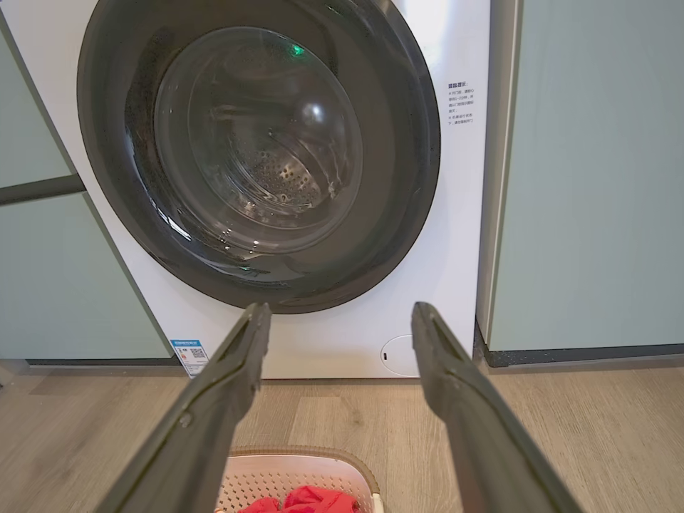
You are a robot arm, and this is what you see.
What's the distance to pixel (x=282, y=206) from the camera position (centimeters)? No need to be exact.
56 cm
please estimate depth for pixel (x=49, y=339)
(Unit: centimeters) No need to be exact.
79 cm
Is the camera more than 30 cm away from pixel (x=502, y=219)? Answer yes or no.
yes
